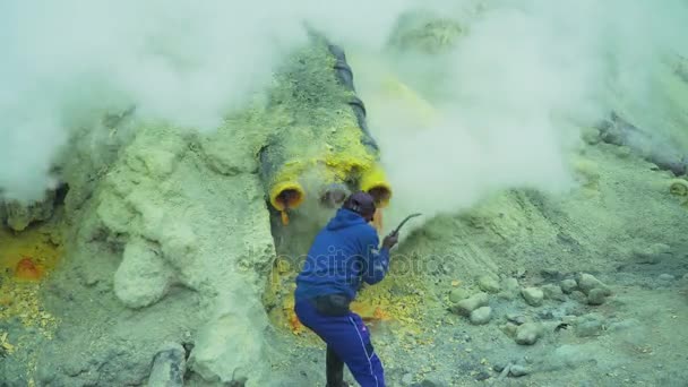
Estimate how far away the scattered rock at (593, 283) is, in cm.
487.9
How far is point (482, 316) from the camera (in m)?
4.527
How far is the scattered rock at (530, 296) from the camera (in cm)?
477.0
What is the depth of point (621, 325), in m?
4.195
